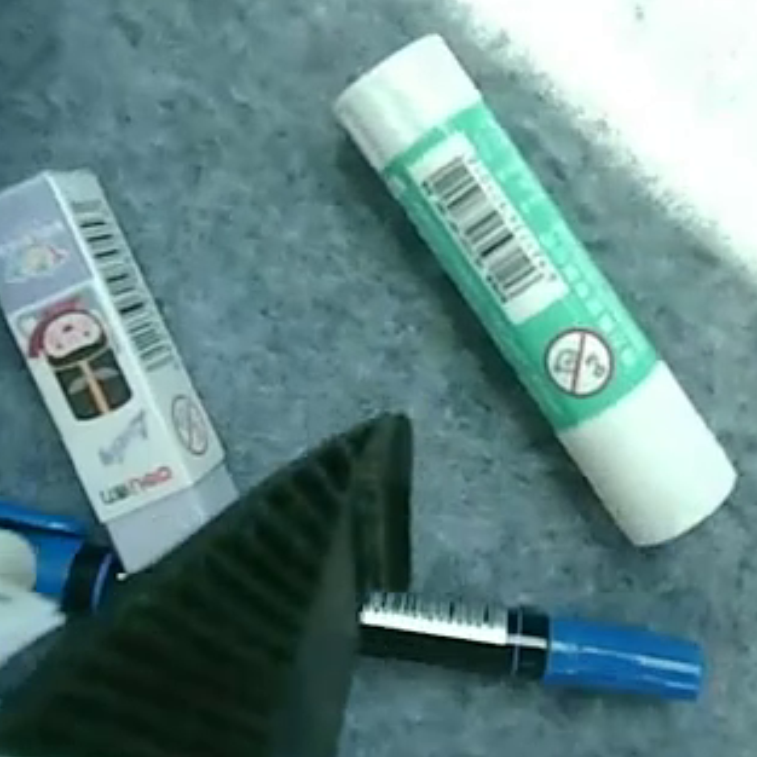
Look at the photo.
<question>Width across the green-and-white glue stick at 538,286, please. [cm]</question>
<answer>It measures about 1.9cm.</answer>
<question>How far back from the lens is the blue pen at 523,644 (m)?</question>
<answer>Estimated at 0.170m.</answer>
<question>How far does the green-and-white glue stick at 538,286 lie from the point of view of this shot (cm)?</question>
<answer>Maybe 15.7cm.</answer>
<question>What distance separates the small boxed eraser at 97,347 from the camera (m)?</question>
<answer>Roughly 0.160m.</answer>
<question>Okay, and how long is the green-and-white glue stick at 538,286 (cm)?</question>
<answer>8.2cm, roughly.</answer>
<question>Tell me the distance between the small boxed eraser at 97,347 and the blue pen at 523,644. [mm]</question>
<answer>About 79mm apart.</answer>
